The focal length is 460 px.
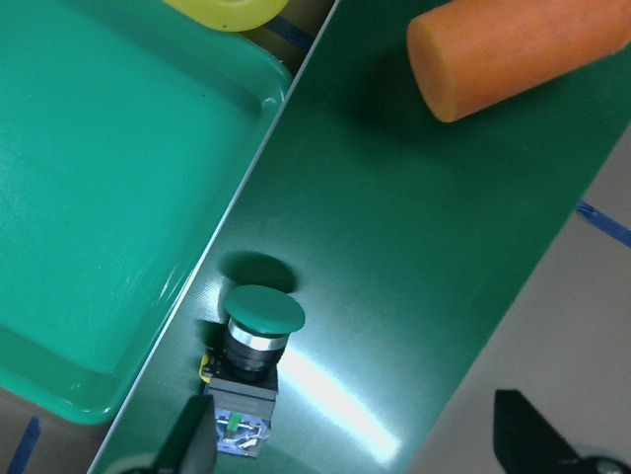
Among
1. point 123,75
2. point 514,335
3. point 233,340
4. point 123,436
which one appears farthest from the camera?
point 514,335

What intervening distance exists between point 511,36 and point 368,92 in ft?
0.215

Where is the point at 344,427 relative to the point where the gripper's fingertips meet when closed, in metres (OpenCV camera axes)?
(0.003, 0.044, 0.085)

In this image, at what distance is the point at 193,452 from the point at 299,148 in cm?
13.9

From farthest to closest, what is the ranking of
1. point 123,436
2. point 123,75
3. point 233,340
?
point 123,75, point 123,436, point 233,340

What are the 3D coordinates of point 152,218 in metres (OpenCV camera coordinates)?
(-0.102, -0.011, 0.284)

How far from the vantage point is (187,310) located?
0.228 metres

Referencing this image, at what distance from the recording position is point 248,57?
9.84 inches

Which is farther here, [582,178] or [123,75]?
[123,75]

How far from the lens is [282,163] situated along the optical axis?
216 millimetres

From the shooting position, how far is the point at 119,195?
0.919ft

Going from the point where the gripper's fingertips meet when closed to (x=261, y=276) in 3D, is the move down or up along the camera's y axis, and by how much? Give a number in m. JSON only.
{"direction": "up", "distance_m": 0.038}

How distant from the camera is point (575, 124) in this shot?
22.0 centimetres

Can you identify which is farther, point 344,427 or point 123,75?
point 123,75

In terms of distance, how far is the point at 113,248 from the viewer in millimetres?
286

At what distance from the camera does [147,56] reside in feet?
0.871

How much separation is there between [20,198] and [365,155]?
212 millimetres

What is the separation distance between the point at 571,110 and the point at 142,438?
271 millimetres

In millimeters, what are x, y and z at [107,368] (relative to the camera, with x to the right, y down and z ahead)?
(-138, 86, 301)

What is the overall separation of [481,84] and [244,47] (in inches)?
5.22

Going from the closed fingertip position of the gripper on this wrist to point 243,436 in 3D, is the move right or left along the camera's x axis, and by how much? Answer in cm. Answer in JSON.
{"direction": "left", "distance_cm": 4.8}

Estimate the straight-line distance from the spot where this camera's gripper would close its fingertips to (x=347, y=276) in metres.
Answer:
0.079

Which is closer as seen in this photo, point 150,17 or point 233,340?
point 233,340

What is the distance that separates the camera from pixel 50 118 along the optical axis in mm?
269

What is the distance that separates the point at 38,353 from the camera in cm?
29.2

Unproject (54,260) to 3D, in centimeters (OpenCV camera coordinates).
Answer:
(-16.4, 1.4, 28.5)

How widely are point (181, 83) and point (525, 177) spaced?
0.197 meters
